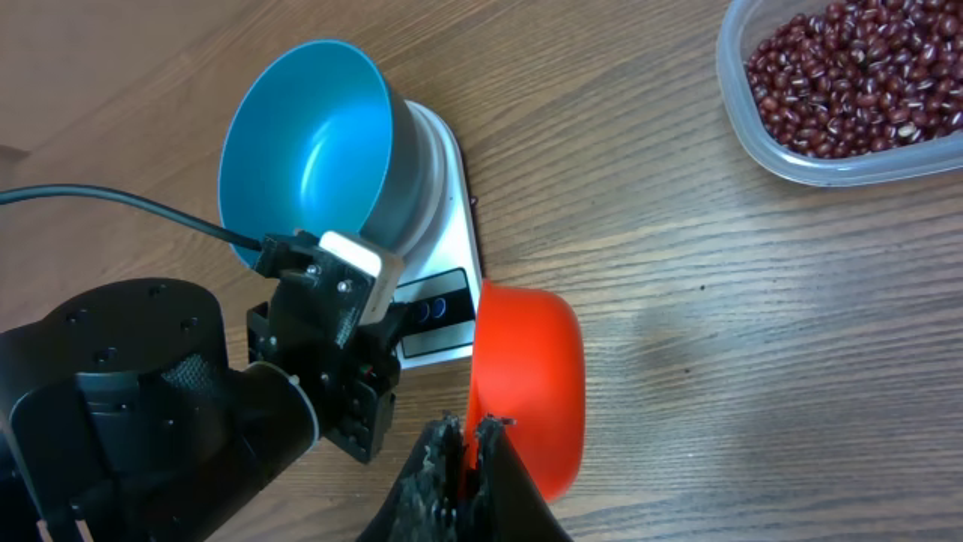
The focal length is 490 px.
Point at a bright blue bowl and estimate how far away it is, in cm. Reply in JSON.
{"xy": [319, 175], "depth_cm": 40.8}
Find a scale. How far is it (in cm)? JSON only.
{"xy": [440, 285], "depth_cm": 36.2}
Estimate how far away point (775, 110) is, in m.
0.25
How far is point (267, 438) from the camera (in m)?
0.23
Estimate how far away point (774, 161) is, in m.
0.23
